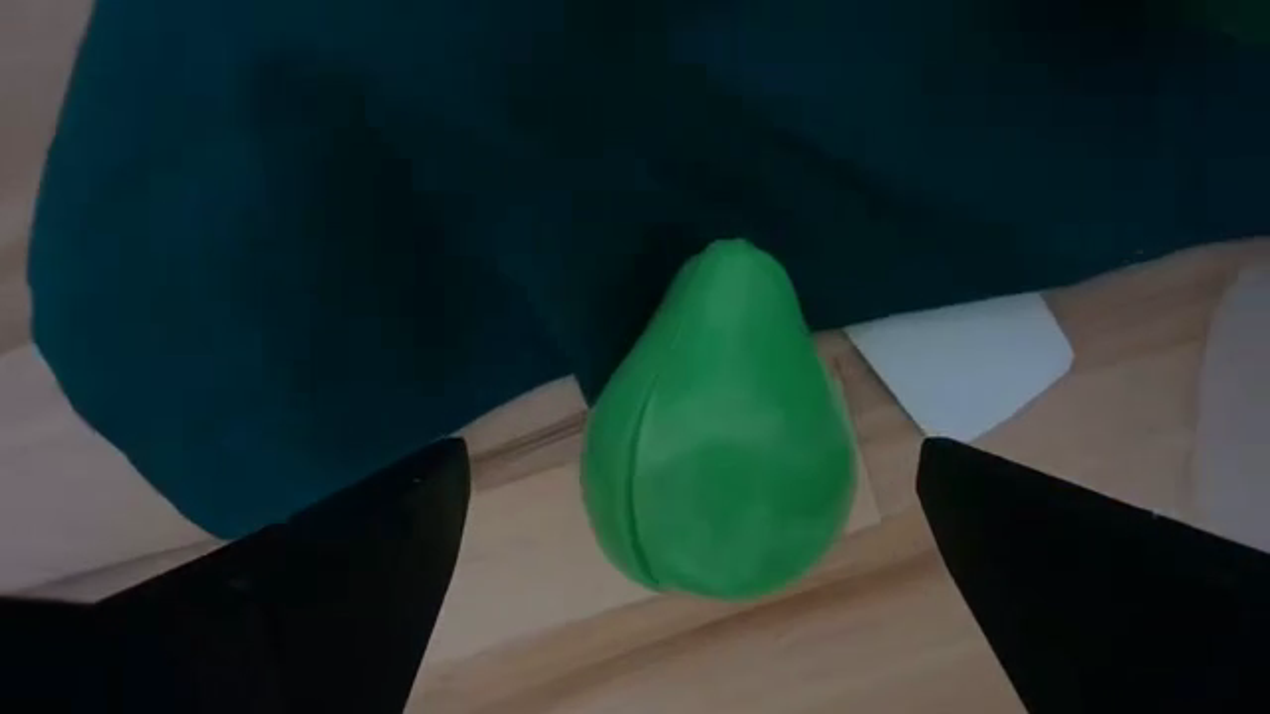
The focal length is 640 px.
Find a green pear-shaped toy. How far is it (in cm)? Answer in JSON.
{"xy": [721, 449], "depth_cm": 10.4}
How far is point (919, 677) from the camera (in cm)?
17.3
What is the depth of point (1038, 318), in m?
0.136
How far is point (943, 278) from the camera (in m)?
0.129
